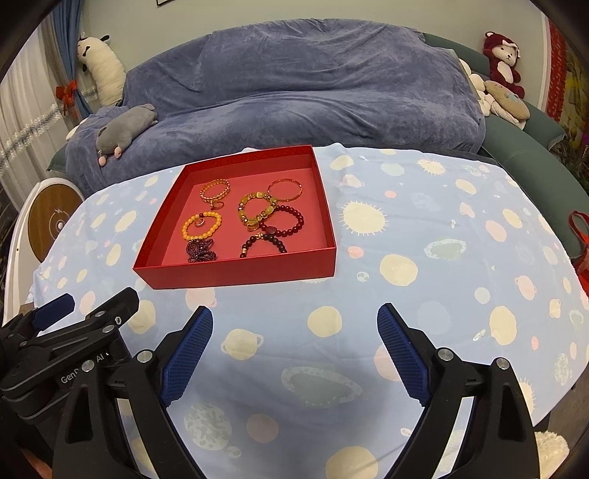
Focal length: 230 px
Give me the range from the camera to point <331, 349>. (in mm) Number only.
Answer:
202
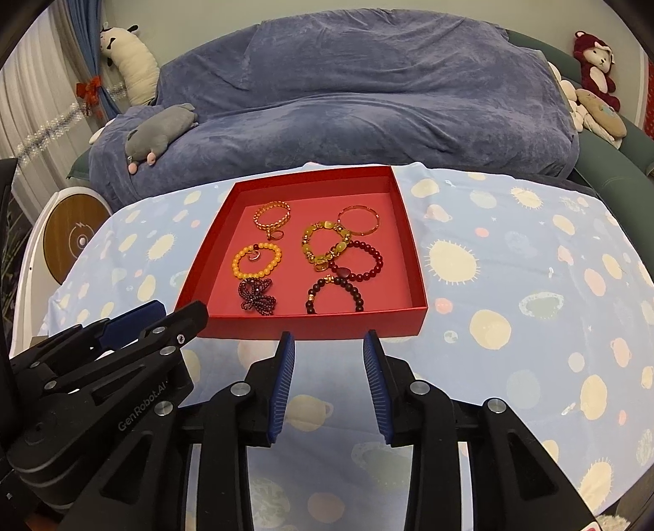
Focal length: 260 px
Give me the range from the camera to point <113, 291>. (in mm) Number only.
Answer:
339
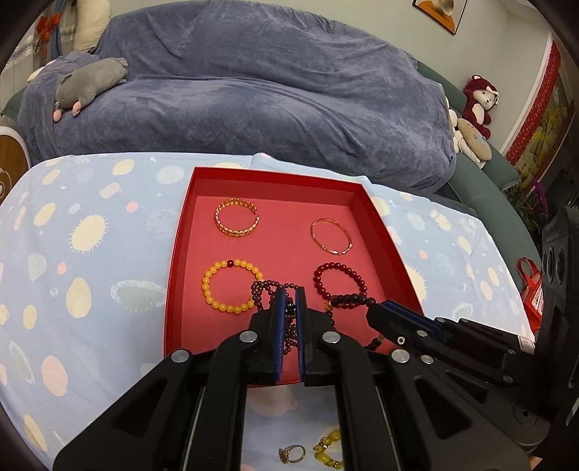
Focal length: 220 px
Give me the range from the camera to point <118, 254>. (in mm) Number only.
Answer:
203
